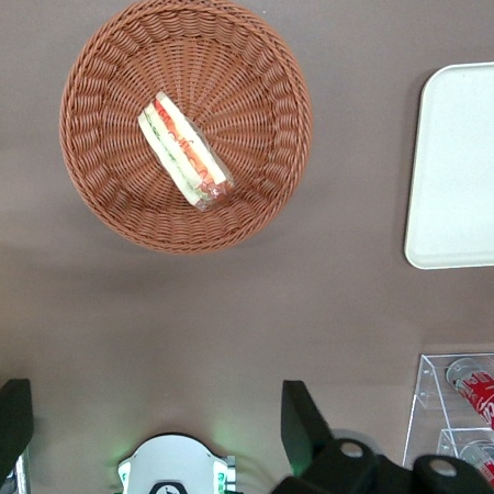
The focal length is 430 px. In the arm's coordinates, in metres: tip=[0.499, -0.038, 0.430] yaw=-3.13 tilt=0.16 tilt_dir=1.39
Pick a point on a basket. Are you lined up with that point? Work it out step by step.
Basket: at (113, 191)
Where the gripper would land: (190, 188)
Offset right in the image ≈ -0.098 m
Offset up in the image ≈ 0.001 m
Image right, in the arm's axes = (cos(yaw), sin(yaw)) = (cos(-3.13), sin(-3.13)) = (-1.000, -0.012)
Image up, in the arm's axes = (-sin(yaw), cos(yaw)) = (0.012, -1.000)
Move = offset right × image right + offset up × image up = -0.098 × (-1.000, -0.012) + 0.001 × (0.012, -1.000) = (0.098, 0.000) m
New position = tip + move = (0.499, -0.038) + (0.098, 0.000) = (0.597, -0.038) m
Length of the move = √(0.098² + 0.000²) = 0.098 m
Lined up (within 0.02 m)? 0.098 ≥ 0.02, so no
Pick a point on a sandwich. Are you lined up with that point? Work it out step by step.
Sandwich: at (186, 152)
Where the gripper would land: (190, 188)
Offset right in the image ≈ 0.000 m
Offset up in the image ≈ 0.057 m
Image right, in the arm's axes = (cos(yaw), sin(yaw)) = (cos(-3.13), sin(-3.13)) = (-1.000, -0.012)
Image up, in the arm's axes = (-sin(yaw), cos(yaw)) = (0.012, -1.000)
Move = offset right × image right + offset up × image up = 0.000 × (-1.000, -0.012) + 0.057 × (0.012, -1.000) = (0.001, -0.057) m
New position = tip + move = (0.499, -0.038) + (0.001, -0.057) = (0.500, -0.095) m
Length of the move = √(0.001² + (-0.057)²) = 0.057 m
Lined up (within 0.02 m)? 0.057 ≥ 0.02, so no
